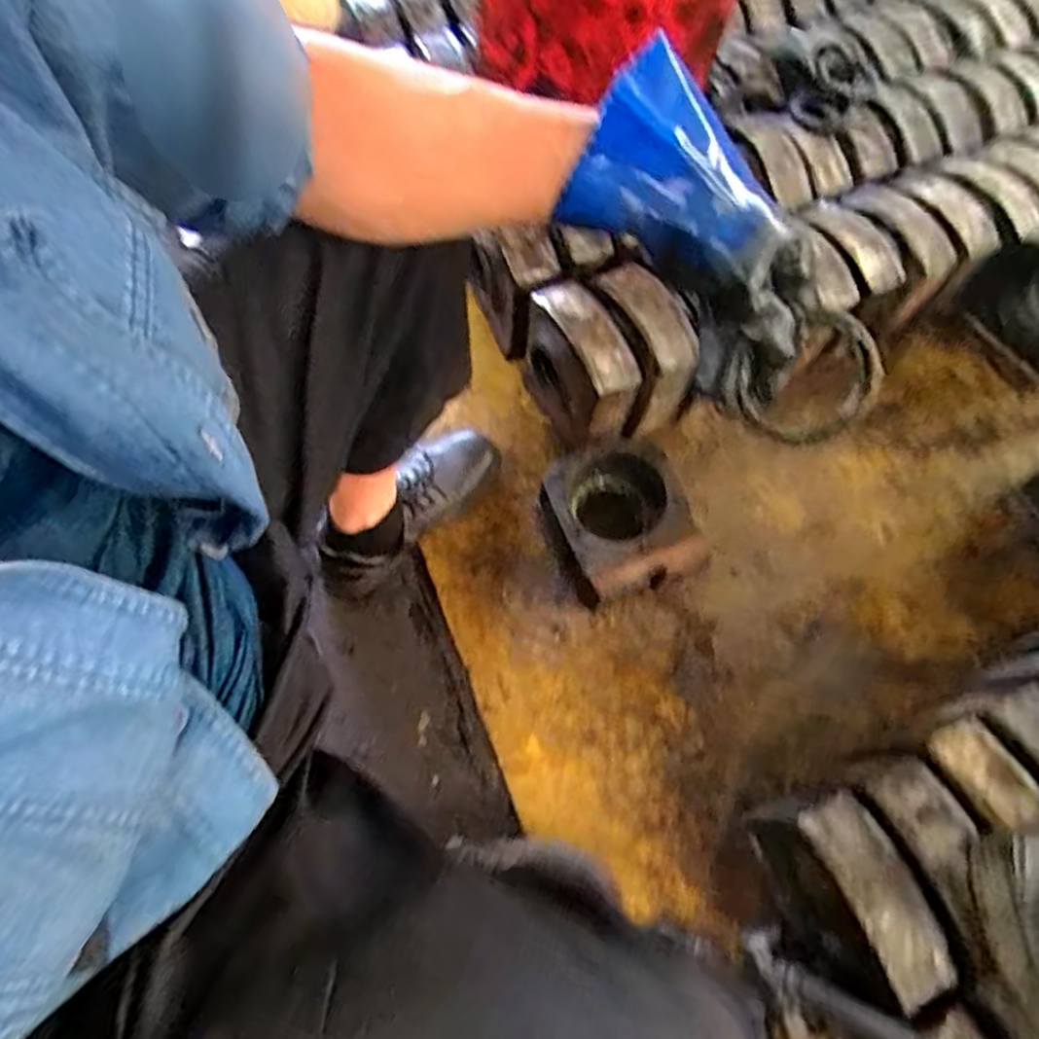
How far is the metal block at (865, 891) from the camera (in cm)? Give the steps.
Edge pixels: (789, 796), (908, 1019)
Real size: about 24.6 cm
Size in pixels = sqrt((908 - 789)^2 + (1019 - 796)^2) = 253 px
Focal length: about 650 px
Depth = focal length * real size / size in pixels = 650 * 24.6 / 253 = 63.2 cm
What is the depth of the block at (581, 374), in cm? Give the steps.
Edge pixels: (541, 288), (615, 437)
Real size: about 21.5 cm
Size in pixels = sqrt((615 - 541)^2 + (437 - 288)^2) = 166 px
Depth = focal length * real size / size in pixels = 650 * 21.5 / 166 = 84.2 cm
